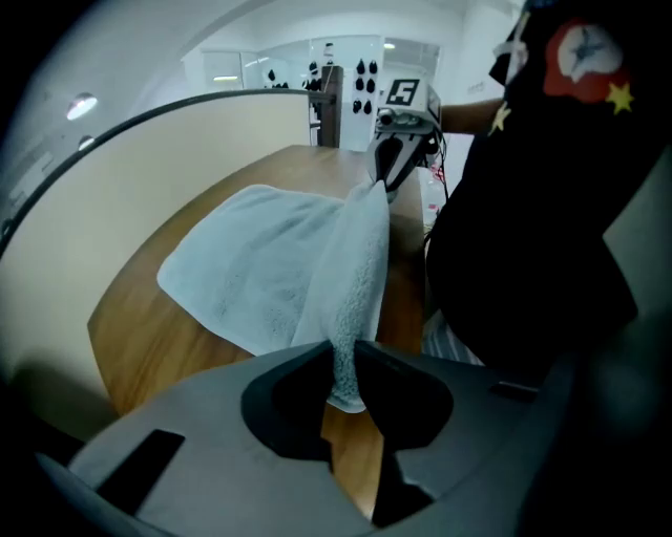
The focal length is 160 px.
How far apart are pixel x=235, y=343 and pixel x=406, y=366 in real space, point to point in inches? Answer: Looks like 6.9 inches.
Give me the range from the camera to pixel x=235, y=343. In inches, please. Answer: Its depth is about 5.9 inches.
Pixel x=228, y=277 is how far from the camera in inches? Answer: Approximately 7.6 inches.
Is pixel x=214, y=203 nearer than 30 inches to the camera or not? Answer: Yes.
What's the camera's distance to pixel x=360, y=335 in inches? Answer: Approximately 4.0 inches.
Find the depth of pixel x=275, y=288. In inches, please. Answer: It's roughly 7.5 inches from the lens.
